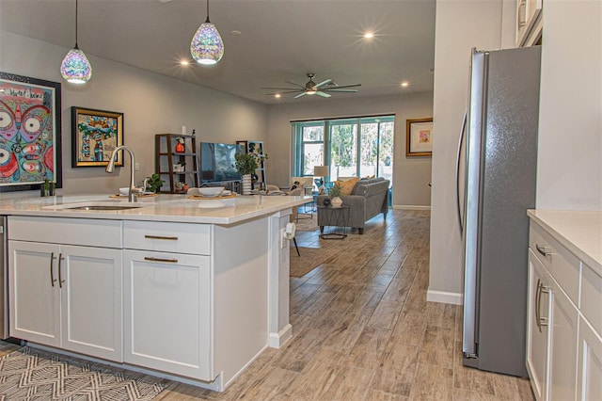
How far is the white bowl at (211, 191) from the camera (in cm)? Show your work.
Opposite edges: (198, 190), (224, 190)
Actual span ≈ 19.5 cm
Span in the image = 224 - 198 = 26 px
Focal length ≈ 400 px
Distance from the camera = focal length · actual span / span in the image = 400 · 19.5 / 26 = 300.0 cm
